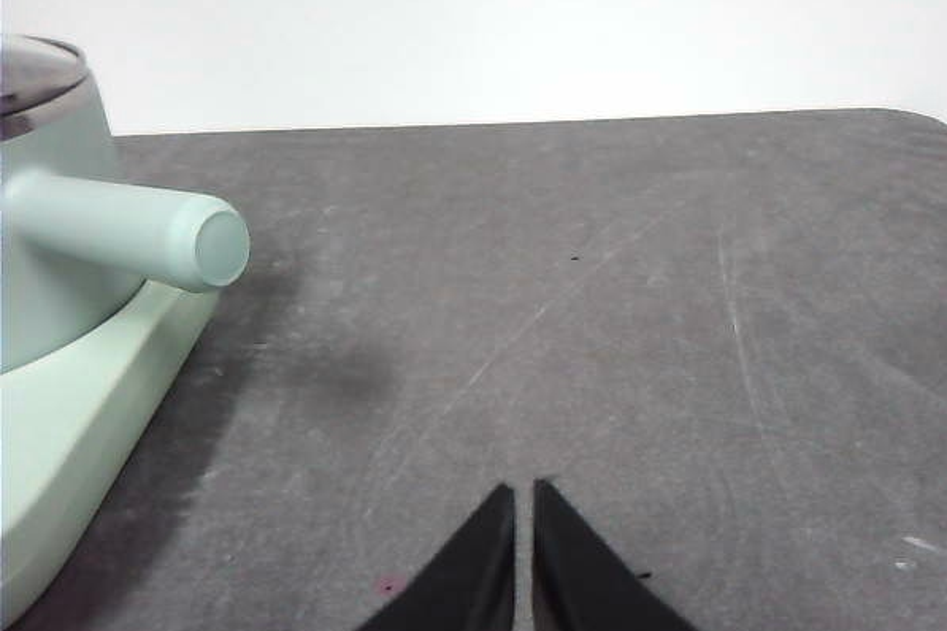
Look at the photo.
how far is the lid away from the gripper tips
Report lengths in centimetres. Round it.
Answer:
27
